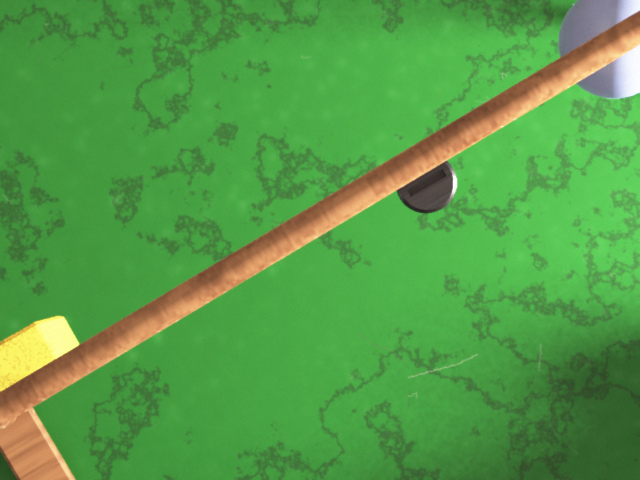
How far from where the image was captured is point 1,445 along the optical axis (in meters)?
1.51

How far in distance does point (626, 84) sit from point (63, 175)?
1.453 feet

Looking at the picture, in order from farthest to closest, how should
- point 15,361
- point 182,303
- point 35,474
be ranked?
point 35,474
point 15,361
point 182,303

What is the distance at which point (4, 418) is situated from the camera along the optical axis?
118.2cm

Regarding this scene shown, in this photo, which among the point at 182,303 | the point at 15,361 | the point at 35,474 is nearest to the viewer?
the point at 182,303

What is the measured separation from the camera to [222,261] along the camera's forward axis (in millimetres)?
1184

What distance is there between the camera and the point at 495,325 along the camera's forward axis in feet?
4.99

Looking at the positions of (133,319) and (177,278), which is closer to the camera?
(133,319)

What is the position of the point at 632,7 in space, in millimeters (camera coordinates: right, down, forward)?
(155, -115, 1205)

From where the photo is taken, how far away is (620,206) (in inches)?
59.90

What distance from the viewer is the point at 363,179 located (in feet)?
3.88

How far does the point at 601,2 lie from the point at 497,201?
1.078 feet

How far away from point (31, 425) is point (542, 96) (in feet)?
1.55

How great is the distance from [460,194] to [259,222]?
12.7cm

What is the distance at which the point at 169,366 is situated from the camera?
1.52 m

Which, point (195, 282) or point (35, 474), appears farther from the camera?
point (35, 474)

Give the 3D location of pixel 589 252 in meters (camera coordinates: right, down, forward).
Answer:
(0.169, 0.008, 1.521)

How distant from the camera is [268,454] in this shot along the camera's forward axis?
1.52m

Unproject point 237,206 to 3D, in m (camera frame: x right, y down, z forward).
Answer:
(-0.052, -0.021, 1.522)

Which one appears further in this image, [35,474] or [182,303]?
[35,474]

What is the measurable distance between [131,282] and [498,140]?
24.6 cm

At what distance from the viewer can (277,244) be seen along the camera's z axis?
3.872 feet

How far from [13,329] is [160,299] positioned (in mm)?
358
